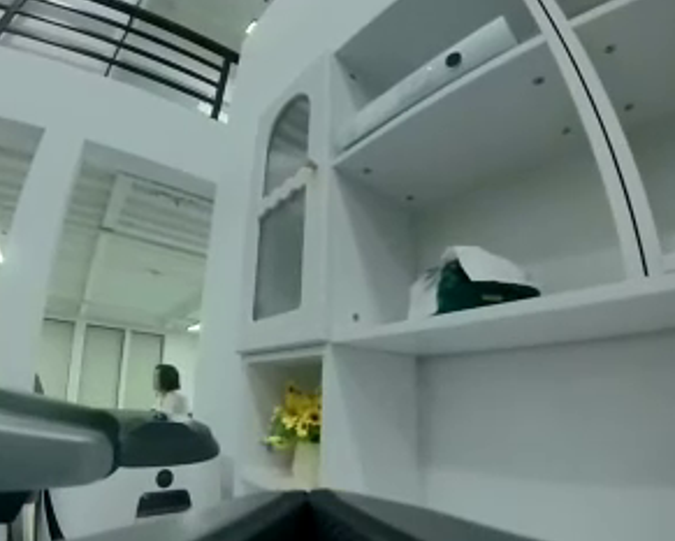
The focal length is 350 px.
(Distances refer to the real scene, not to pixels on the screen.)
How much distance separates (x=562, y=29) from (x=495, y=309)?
351mm

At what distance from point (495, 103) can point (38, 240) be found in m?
1.791

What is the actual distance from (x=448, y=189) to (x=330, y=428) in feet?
1.653

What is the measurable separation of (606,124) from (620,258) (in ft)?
0.818

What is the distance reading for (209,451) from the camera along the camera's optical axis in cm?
94.6

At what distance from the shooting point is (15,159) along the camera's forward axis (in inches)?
71.53

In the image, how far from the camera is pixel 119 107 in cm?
170.4

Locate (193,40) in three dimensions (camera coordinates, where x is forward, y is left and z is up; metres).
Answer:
(2.404, 1.076, 1.836)

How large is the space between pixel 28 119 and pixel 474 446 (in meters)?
2.260

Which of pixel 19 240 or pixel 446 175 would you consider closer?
pixel 446 175

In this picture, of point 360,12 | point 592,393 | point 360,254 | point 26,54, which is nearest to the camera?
point 592,393

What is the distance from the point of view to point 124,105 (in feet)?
5.646

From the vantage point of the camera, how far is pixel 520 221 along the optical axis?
598 millimetres

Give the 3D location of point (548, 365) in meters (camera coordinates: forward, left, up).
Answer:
(0.498, -0.334, -0.141)

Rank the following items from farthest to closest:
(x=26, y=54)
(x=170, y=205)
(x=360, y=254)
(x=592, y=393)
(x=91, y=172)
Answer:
(x=170, y=205), (x=91, y=172), (x=26, y=54), (x=360, y=254), (x=592, y=393)

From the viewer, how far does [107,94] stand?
1.667 meters

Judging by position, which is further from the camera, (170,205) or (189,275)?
(189,275)

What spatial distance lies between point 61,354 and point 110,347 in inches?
31.47

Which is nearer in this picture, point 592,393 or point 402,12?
point 592,393

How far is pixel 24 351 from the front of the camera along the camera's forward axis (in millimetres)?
1134

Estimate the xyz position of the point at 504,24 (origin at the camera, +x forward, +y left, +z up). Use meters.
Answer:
(0.412, -0.227, 0.334)

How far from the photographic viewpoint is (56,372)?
14.122 ft

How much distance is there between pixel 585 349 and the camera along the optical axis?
18.29 inches
